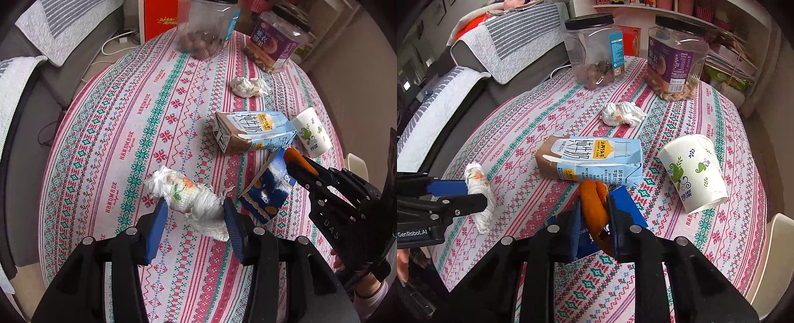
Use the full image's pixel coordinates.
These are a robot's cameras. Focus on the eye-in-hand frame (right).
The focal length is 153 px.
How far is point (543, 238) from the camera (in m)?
0.07
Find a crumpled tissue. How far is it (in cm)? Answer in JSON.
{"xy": [623, 114], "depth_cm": 21.4}
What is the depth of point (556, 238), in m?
0.07
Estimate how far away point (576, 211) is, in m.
0.10
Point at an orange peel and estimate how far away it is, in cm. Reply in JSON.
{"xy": [593, 207], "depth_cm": 10.5}
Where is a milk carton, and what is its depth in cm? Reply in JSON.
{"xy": [593, 159], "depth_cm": 16.9}
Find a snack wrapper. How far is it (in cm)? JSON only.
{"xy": [628, 201], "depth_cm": 15.7}
